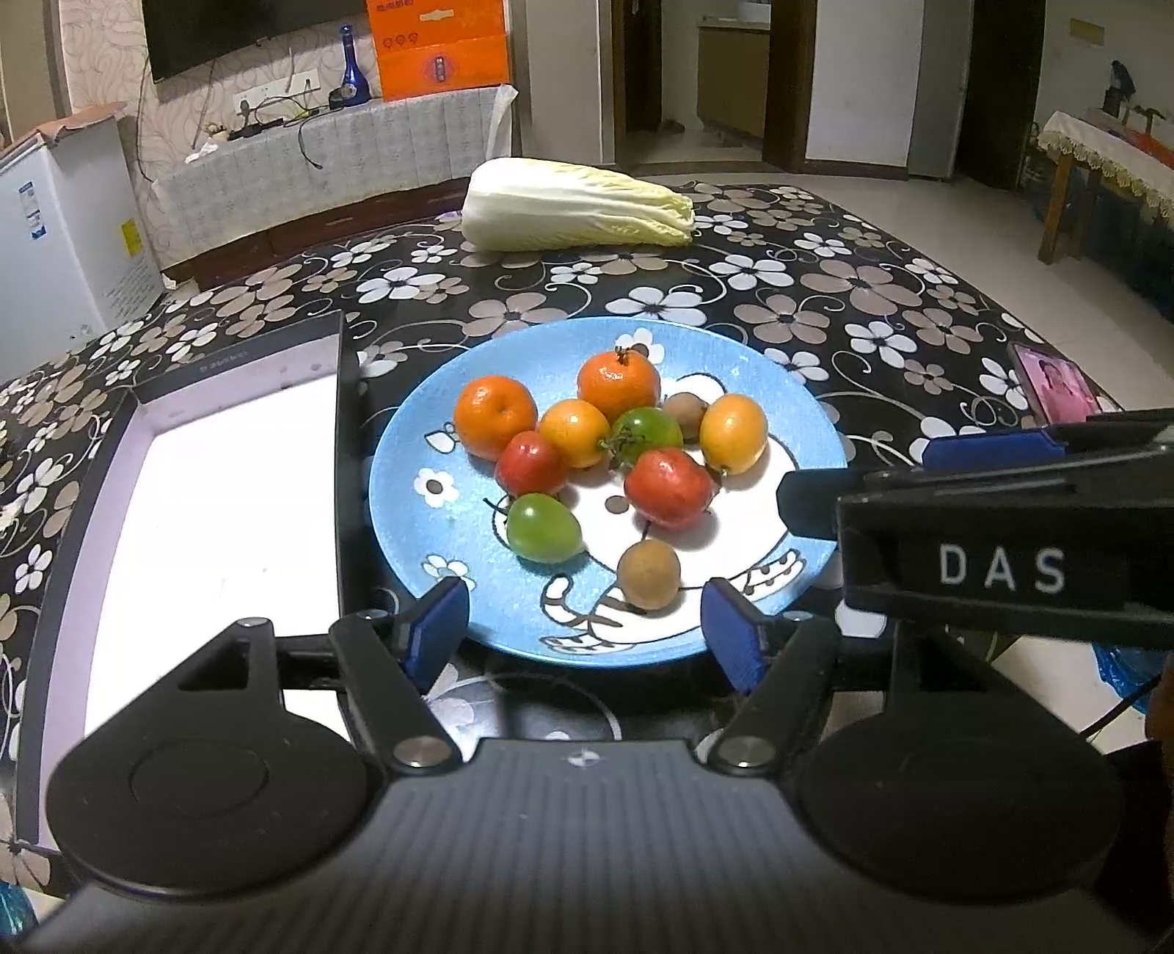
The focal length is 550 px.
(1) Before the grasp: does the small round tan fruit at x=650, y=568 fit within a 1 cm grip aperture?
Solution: Nope
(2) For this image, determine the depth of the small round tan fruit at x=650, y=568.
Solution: 19.2 cm
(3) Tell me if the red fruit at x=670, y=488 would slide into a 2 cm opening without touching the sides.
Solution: Nope
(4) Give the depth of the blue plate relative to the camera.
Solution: 23.7 cm
